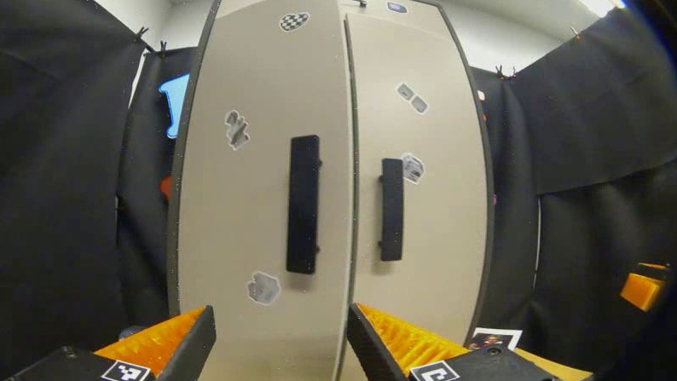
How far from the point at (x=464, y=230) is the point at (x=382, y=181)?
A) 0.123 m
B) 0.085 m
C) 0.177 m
C)

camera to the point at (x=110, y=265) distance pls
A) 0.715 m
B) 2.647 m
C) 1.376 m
A)

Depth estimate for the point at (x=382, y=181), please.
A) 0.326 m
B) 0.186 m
A)

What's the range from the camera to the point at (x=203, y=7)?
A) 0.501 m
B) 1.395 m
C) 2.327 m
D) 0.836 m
B)

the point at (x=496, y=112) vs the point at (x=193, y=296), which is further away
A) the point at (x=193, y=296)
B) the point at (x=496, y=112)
B)

